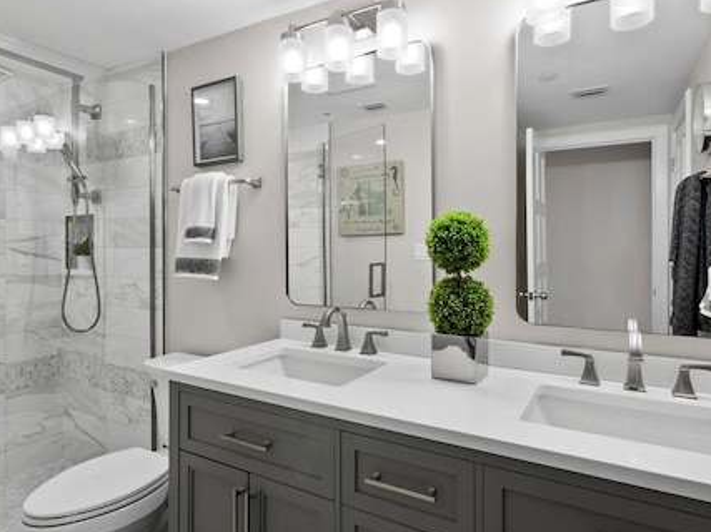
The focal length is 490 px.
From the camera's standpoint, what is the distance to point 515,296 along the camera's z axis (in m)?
1.62

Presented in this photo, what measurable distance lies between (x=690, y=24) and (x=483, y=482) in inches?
52.8

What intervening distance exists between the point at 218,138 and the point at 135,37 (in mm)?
645

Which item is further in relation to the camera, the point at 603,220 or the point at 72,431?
the point at 72,431

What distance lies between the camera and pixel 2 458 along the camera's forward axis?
218 centimetres

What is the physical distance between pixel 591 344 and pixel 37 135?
242 centimetres

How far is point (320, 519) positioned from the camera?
1.30 meters

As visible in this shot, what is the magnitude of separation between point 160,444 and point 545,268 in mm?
1890

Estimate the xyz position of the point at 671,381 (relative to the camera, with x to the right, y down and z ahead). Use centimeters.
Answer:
(87, 32, 137)

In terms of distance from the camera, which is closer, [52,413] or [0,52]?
[0,52]

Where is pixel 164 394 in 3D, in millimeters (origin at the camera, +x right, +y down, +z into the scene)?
(-873, 584, 2262)

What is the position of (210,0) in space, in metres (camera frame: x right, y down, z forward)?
(-0.60, -1.10, 1.98)

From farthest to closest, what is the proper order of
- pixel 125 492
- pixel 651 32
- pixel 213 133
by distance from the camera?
pixel 213 133 → pixel 125 492 → pixel 651 32

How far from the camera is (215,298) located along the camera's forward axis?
2357 mm

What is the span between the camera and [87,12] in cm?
205

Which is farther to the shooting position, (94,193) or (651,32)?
(94,193)

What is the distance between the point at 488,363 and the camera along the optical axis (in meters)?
1.62

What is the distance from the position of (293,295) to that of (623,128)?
1.35 meters

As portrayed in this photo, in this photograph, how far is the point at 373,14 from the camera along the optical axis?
72.2 inches

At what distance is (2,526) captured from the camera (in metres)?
2.11

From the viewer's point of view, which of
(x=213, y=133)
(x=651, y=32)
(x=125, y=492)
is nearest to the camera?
(x=651, y=32)

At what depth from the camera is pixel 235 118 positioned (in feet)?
7.32

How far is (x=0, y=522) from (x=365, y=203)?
80.2 inches
